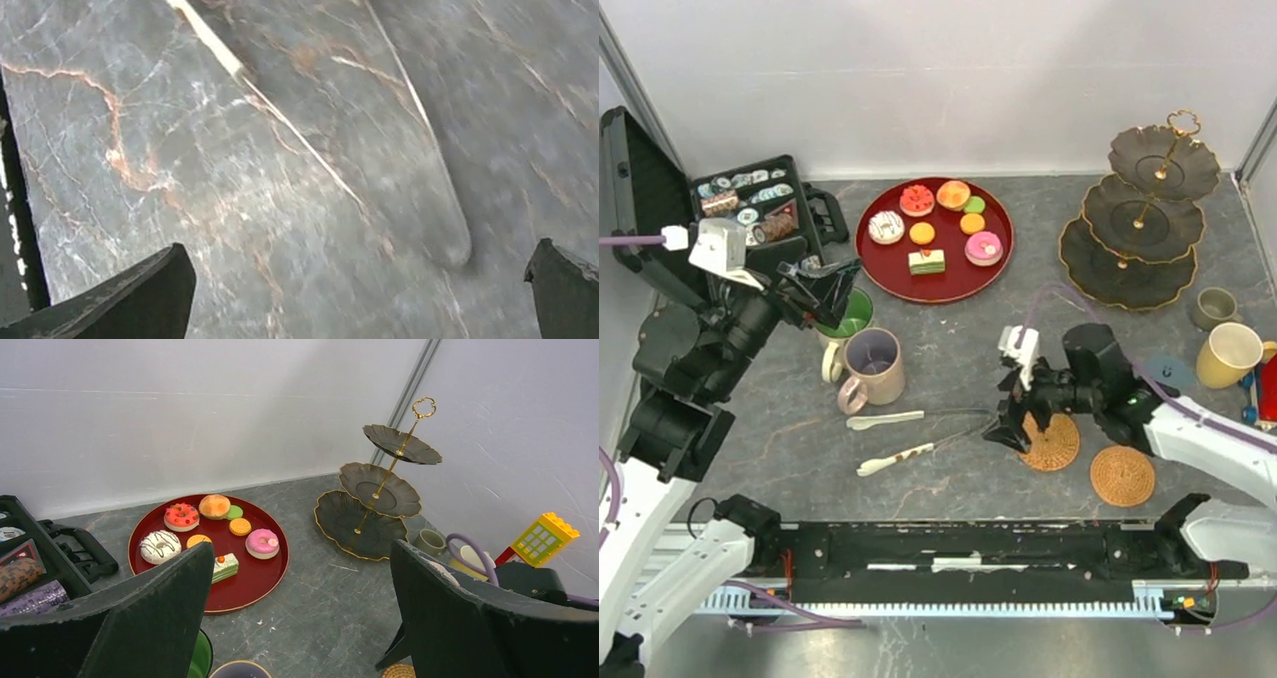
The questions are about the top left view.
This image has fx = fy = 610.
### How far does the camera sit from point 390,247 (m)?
about 0.231 m

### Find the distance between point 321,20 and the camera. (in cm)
about 26.0 cm

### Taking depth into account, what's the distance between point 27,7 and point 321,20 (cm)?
about 14.4 cm

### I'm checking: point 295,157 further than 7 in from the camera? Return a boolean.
true

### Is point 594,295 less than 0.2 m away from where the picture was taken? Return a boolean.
true

